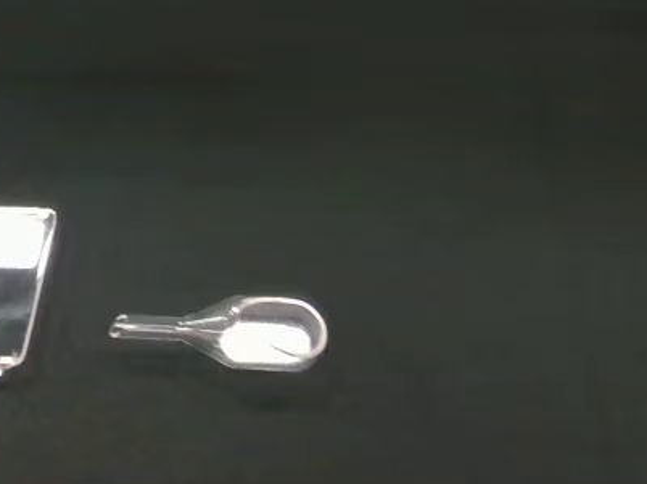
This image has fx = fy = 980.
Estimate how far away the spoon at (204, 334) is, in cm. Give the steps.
True size ≈ 10.9 cm
Edges: (110, 334), (327, 334)
Size in pixels = 327 - 110 = 217 px
Distance = focal length * true size / size in pixels = 980 * 10.9 / 217 = 49.2 cm
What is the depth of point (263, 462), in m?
0.46
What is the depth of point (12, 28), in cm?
64.3
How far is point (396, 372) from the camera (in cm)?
49.4
